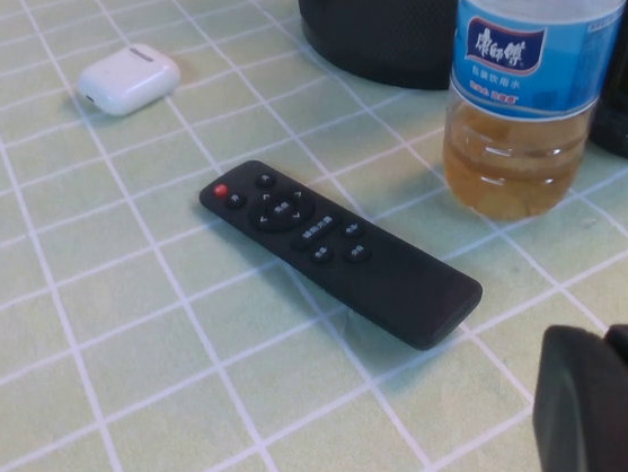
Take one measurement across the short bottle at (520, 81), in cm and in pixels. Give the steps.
True span ≈ 6.0 cm
Edges: (451, 74), (600, 89)
Span in the image = √((600 - 451)² + (89 - 74)²) = 150 px
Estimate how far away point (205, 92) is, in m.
0.414
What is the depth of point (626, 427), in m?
0.077
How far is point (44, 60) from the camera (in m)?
0.449
